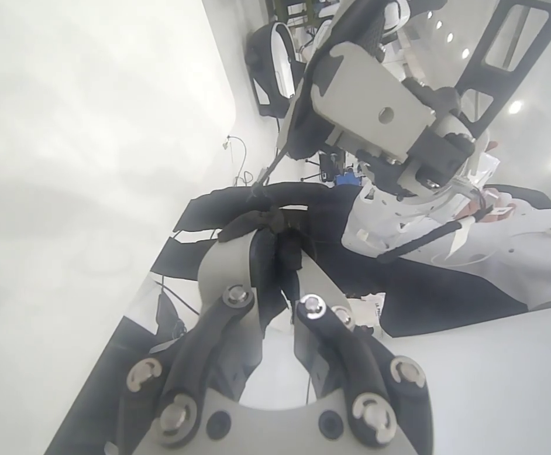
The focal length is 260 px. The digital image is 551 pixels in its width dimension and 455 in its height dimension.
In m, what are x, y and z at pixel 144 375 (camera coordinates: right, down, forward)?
(-0.037, 0.042, 0.072)

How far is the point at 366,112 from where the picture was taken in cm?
8.7

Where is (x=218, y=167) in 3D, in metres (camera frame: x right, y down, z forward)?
(-0.404, -0.422, 1.897)

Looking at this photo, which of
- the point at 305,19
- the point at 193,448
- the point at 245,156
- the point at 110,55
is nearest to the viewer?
the point at 193,448

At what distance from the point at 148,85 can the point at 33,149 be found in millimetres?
185

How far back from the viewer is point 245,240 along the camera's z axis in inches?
5.06

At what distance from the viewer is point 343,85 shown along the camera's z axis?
80 millimetres

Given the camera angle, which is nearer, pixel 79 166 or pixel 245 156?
pixel 79 166

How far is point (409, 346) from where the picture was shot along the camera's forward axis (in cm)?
31.0

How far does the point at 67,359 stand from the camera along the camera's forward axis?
0.832 feet

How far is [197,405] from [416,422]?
2.10 inches

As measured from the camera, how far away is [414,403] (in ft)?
0.210

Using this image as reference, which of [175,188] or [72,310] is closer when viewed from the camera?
[72,310]

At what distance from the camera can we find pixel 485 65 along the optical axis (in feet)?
0.529

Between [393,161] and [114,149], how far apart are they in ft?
1.054

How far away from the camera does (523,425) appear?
0.205 metres

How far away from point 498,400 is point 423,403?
0.254 metres
